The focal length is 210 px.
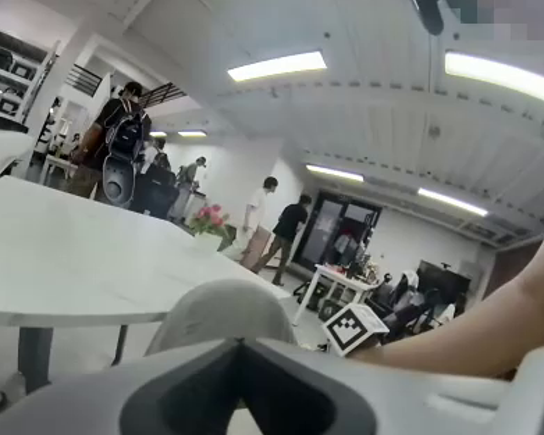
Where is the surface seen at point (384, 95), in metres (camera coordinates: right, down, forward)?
(1.270, -1.356, 2.098)

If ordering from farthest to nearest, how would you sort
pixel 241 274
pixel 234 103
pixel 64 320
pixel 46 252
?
pixel 234 103 > pixel 241 274 > pixel 46 252 > pixel 64 320

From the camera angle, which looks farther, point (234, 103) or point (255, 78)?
point (234, 103)

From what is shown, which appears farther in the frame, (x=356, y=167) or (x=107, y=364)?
(x=356, y=167)

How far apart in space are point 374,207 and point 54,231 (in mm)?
5331

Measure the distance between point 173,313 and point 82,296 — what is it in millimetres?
107

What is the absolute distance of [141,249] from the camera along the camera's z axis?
15.89 inches

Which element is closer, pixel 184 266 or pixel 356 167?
pixel 184 266

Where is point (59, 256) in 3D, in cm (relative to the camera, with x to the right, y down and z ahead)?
(-29.6, 4.9, 20.2)

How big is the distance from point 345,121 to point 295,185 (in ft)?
6.964

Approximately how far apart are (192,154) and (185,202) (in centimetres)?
153.1

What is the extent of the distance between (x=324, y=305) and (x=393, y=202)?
9.904 feet

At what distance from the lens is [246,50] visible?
7.502 feet

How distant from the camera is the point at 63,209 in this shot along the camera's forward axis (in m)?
0.389

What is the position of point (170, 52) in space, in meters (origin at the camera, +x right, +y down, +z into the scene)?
(-1.429, -2.578, 2.544)

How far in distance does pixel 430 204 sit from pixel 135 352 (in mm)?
5139

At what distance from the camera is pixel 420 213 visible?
426.1 centimetres

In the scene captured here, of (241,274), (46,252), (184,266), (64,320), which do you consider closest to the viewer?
(64,320)

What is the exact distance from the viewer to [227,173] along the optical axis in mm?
4662

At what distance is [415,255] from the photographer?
4315 mm

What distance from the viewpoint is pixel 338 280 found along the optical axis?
214.6 cm

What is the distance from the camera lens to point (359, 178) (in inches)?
149.56

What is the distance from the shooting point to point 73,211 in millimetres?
407
